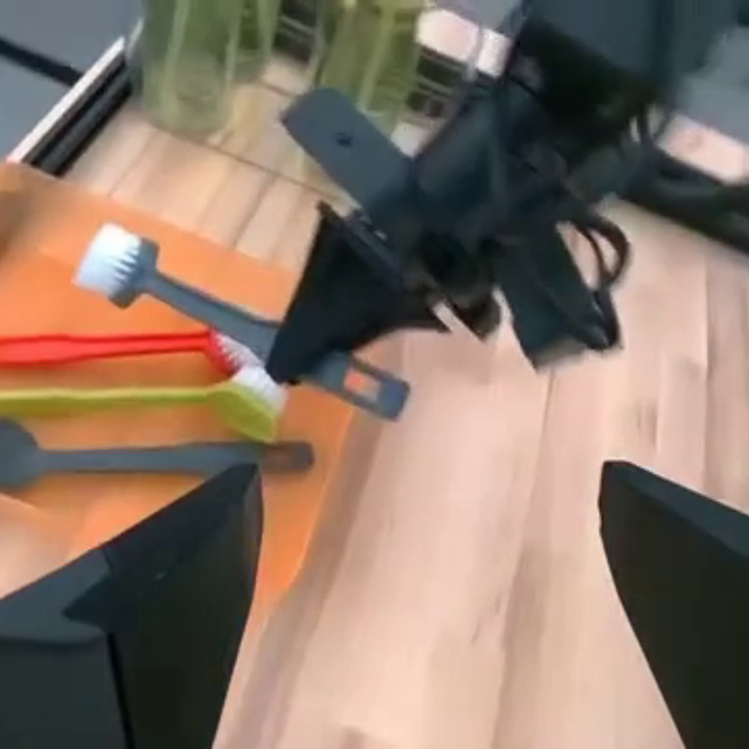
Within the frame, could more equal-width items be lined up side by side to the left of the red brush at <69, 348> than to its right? no
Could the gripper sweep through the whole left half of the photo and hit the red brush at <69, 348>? yes
